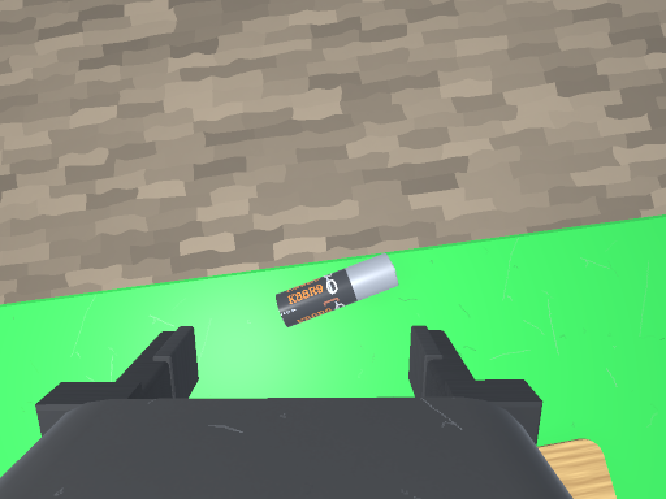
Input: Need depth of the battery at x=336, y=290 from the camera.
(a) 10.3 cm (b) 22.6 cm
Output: (b)
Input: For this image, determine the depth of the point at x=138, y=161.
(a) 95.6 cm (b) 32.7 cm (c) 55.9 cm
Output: (a)
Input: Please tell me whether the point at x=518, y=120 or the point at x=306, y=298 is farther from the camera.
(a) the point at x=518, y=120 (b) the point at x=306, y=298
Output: (a)
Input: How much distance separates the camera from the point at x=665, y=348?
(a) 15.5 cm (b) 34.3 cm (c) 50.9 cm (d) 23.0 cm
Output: (d)
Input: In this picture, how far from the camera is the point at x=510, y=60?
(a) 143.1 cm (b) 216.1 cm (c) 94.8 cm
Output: (c)
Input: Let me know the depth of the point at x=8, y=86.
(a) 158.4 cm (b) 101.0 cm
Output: (b)
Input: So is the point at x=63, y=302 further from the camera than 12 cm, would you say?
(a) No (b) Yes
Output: (b)
